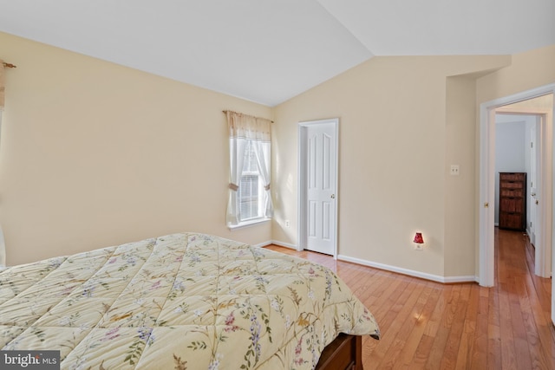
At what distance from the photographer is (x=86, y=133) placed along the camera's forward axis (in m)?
2.40

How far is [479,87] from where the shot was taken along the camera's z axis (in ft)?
9.62

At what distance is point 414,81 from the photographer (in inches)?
123

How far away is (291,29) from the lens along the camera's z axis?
8.46ft

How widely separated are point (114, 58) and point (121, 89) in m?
0.28

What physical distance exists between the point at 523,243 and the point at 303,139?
166 inches

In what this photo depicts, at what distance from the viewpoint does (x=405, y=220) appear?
3.25 meters

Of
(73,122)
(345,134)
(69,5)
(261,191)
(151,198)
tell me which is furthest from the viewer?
(261,191)

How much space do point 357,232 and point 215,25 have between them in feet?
9.73

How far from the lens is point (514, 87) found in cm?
259

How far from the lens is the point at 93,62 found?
7.97 feet

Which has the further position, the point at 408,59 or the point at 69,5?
the point at 408,59

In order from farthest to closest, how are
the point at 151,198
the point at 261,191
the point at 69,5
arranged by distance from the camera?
the point at 261,191
the point at 151,198
the point at 69,5

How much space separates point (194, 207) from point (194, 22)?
205cm

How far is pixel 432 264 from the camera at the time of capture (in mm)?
3084

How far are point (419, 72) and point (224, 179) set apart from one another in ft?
9.18

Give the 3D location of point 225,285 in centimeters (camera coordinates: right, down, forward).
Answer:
(-25, 49, 126)

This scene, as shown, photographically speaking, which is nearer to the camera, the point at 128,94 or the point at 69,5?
the point at 69,5

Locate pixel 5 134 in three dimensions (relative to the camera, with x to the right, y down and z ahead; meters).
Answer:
(-2.09, -0.39, 2.01)

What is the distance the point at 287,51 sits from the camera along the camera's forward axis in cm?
295

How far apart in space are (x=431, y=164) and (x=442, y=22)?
56.7 inches

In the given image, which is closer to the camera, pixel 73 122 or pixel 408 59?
pixel 73 122

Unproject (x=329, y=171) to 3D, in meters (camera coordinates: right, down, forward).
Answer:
(0.80, -0.21, 3.97)
